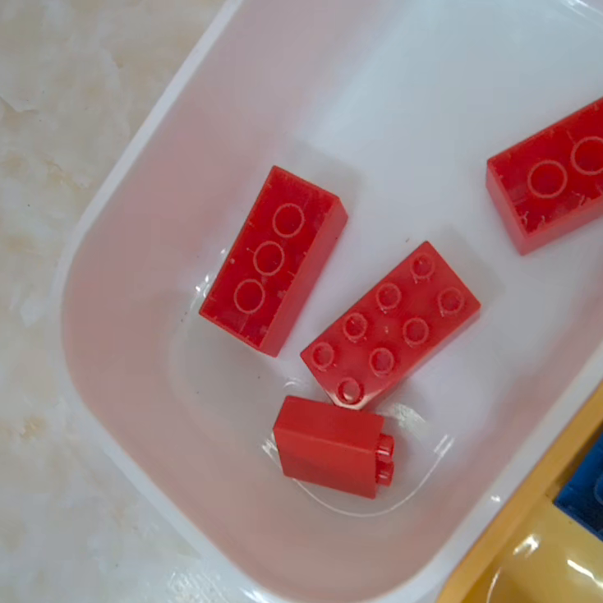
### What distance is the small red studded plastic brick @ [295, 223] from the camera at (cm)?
22.2

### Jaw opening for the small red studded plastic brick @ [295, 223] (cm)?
3.6

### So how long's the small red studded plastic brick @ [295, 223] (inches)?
2.5

